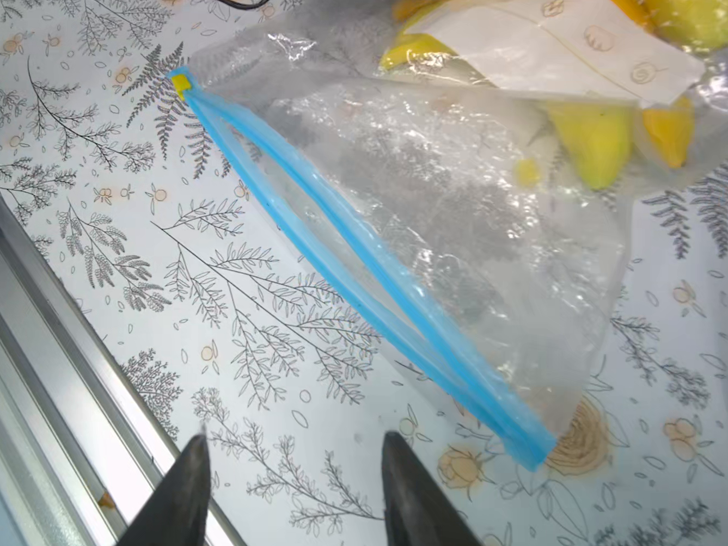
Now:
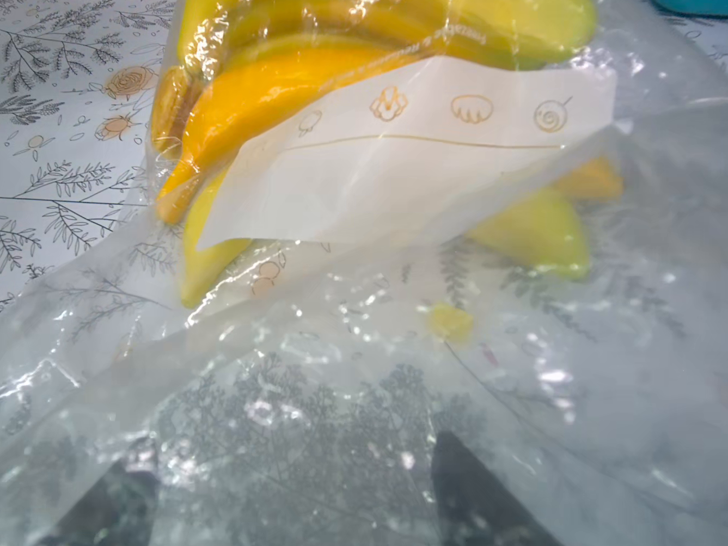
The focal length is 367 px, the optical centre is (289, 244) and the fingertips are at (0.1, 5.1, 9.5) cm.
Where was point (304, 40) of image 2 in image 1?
out of view
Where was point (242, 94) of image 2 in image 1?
out of view
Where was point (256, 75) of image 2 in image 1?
out of view
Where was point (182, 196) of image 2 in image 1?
[413, 8]
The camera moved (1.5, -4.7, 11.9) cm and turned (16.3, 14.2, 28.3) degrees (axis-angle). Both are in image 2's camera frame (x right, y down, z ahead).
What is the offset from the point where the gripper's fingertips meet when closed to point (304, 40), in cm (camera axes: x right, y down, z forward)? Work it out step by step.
Match in image 1: out of view, so can't triangulate
Depth ≈ 16.5 cm
Right of the camera ≈ 0.7 cm
Down from the camera ≈ -8.6 cm
From the fingertips = (right, down, depth) − fingertips = (0.7, -8.6, 16.5) − (0.1, 5.1, 9.5) = (0.6, -13.7, 7.0) cm
Between the fingers? no
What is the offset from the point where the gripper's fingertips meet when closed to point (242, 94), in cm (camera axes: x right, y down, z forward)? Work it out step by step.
Match in image 1: out of view, so can't triangulate
Depth ≈ 15.6 cm
Right of the camera ≈ -2.0 cm
Down from the camera ≈ -6.0 cm
From the fingertips = (right, down, depth) − fingertips = (-2.0, -6.0, 15.6) − (0.1, 5.1, 9.5) = (-2.1, -11.1, 6.1) cm
Between the fingers? no
